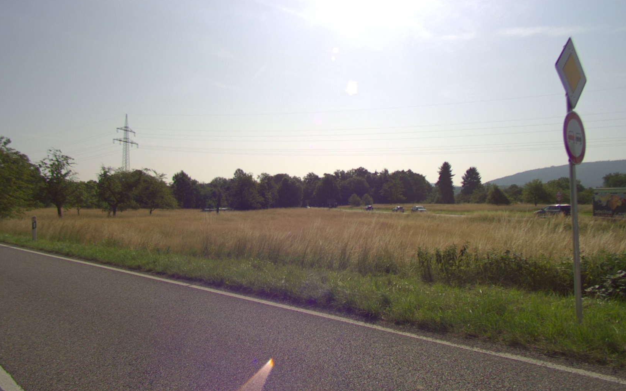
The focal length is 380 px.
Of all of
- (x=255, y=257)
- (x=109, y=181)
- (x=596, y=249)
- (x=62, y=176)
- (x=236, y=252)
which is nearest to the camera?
(x=596, y=249)

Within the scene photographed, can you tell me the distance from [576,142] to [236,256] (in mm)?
7072

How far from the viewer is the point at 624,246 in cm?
644

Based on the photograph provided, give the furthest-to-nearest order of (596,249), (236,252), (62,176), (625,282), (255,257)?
(62,176)
(236,252)
(255,257)
(596,249)
(625,282)

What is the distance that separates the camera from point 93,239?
13.4 meters

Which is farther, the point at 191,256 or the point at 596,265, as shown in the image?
the point at 191,256

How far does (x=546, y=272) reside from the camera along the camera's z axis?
21.4ft

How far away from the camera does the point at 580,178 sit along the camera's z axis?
4360 mm

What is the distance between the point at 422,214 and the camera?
57875mm

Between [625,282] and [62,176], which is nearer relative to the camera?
[625,282]

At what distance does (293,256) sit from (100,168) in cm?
4746

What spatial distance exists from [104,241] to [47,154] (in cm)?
3716

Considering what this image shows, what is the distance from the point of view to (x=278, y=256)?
888 cm

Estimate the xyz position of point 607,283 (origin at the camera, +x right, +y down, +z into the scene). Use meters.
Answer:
(4.43, 1.29, 5.99)

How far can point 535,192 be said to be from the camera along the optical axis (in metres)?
82.3

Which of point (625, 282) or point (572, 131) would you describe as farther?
point (625, 282)

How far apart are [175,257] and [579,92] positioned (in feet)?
26.6

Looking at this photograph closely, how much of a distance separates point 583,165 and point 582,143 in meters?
0.24

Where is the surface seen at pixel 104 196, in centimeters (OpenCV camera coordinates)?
(-2873, 7, 5081)

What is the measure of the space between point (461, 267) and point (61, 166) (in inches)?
1780

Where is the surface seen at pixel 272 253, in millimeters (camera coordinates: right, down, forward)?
(-992, 1377, 9182)

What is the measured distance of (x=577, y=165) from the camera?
4404mm

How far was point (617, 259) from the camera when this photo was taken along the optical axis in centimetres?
637
